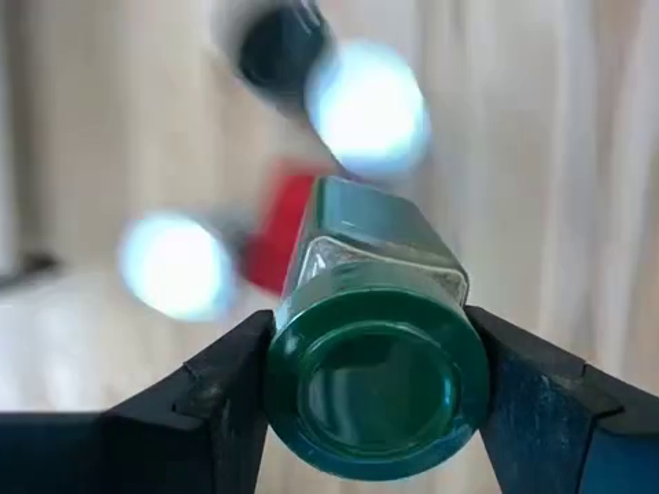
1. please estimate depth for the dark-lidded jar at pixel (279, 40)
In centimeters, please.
From the viewpoint of this photo, the dark-lidded jar at pixel (279, 40) is 18.1 cm away.
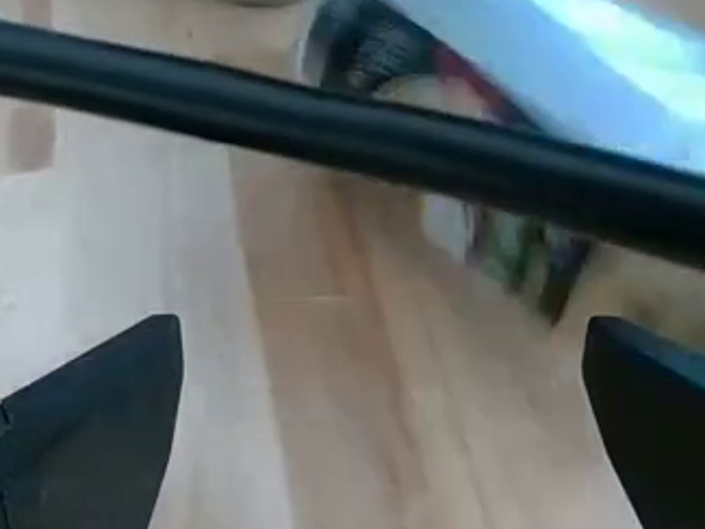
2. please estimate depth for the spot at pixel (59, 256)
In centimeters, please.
From the viewpoint of this photo, the spot at pixel (59, 256) is 16.2 cm away.
